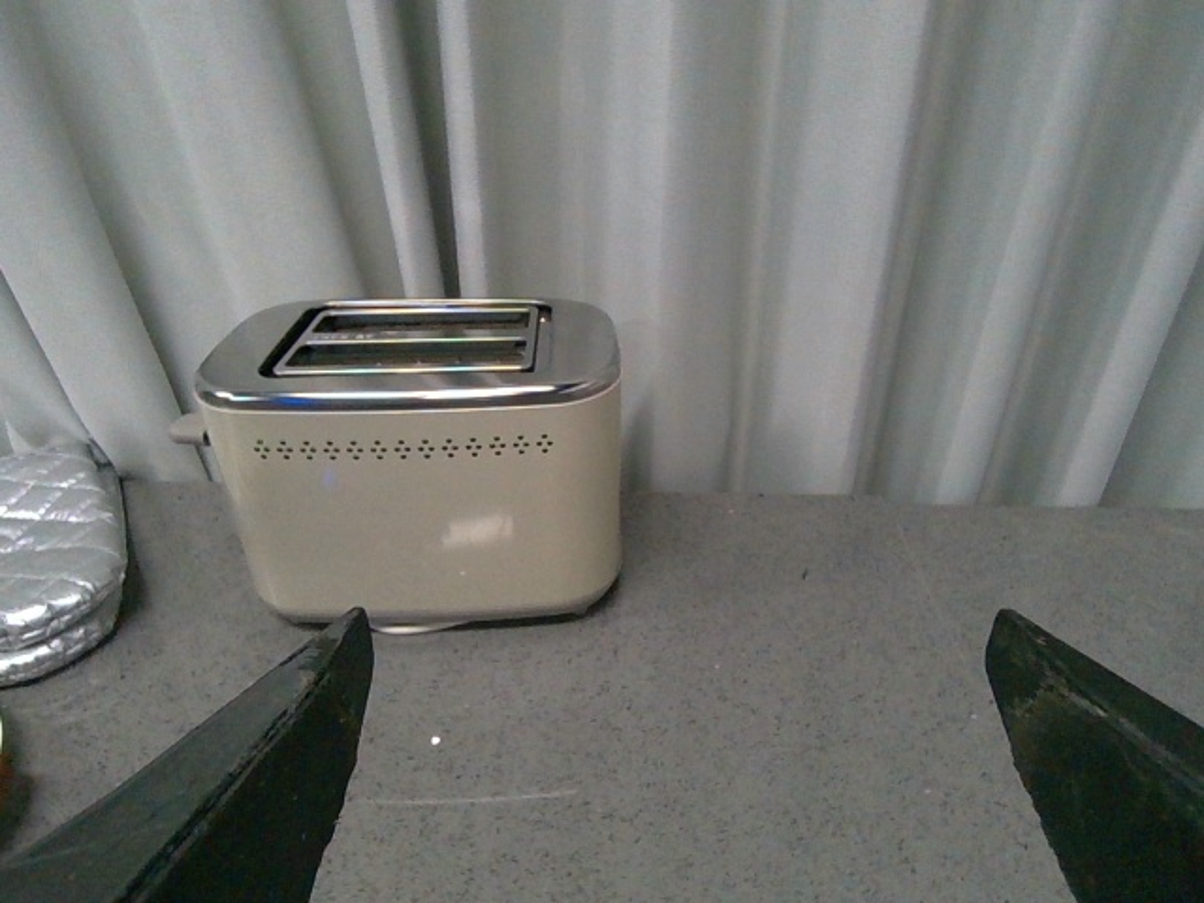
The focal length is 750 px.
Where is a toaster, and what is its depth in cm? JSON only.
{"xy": [416, 452], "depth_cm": 42.1}
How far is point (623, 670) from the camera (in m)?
0.47
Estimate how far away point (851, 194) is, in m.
0.53
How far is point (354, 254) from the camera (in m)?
0.58
